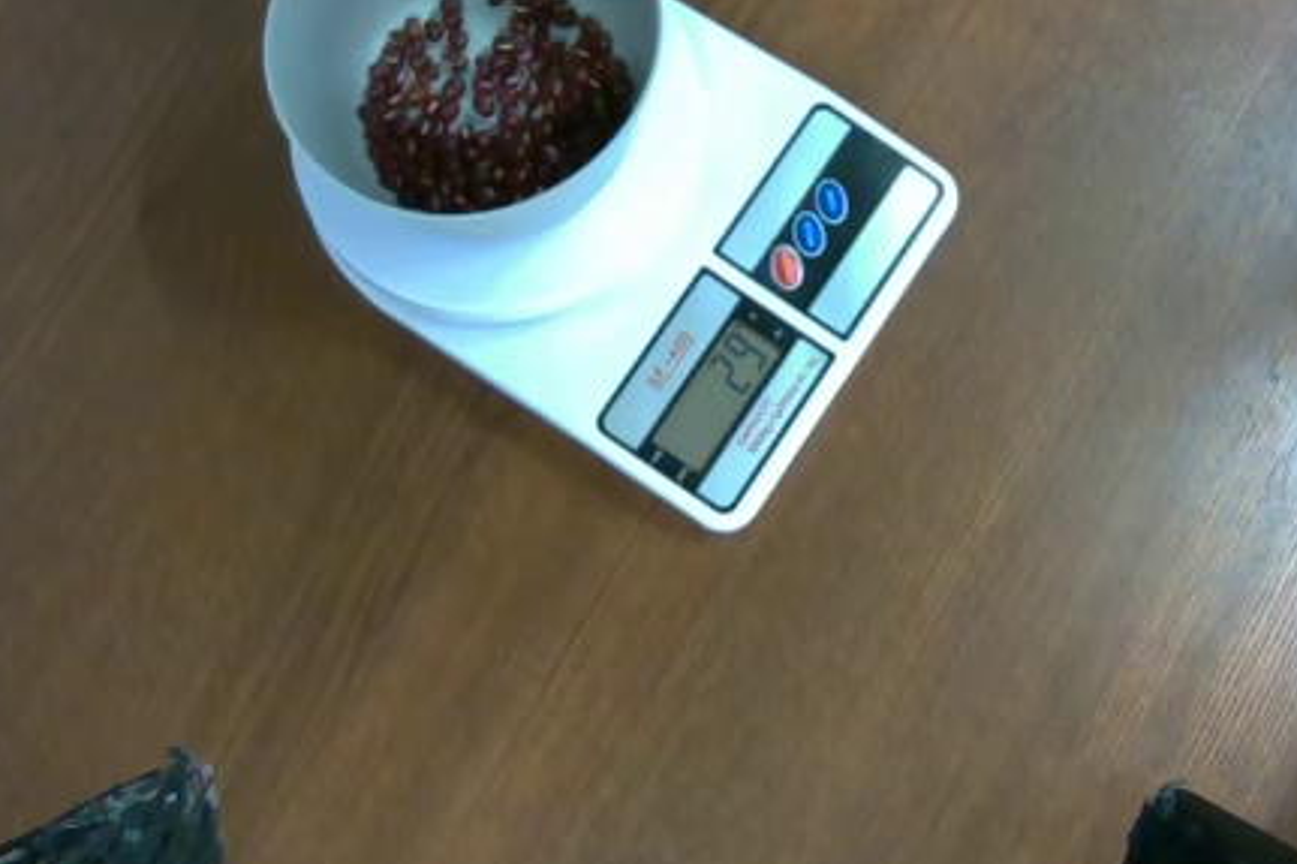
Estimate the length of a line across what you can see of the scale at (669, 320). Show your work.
Real size: about 15.2 cm
Edge pixels: (493, 382), (726, 31)
Size in pixels = sqrt((726 - 493)^2 + (382 - 31)^2) = 421 px
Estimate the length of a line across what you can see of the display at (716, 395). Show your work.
Real size: about 5.0 cm
Edge pixels: (676, 455), (757, 336)
Size in pixels = sqrt((757 - 676)^2 + (455 - 336)^2) = 144 px
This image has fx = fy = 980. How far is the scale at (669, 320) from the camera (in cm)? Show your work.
Distance from the camera = focal length * real size / size in pixels = 980 * 15.2 / 421 = 35.4 cm
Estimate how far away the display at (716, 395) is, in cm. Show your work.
Distance from the camera = focal length * real size / size in pixels = 980 * 5.0 / 144 = 34.0 cm
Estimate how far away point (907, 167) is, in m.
0.345
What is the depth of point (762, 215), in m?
0.341
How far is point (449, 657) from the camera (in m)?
0.343
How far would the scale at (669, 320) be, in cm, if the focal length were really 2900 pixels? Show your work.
Distance from the camera = focal length * real size / size in pixels = 2900 * 15.2 / 421 = 104.7 cm
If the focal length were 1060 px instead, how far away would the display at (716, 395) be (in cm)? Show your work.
Distance from the camera = focal length * real size / size in pixels = 1060 * 5.0 / 144 = 36.8 cm
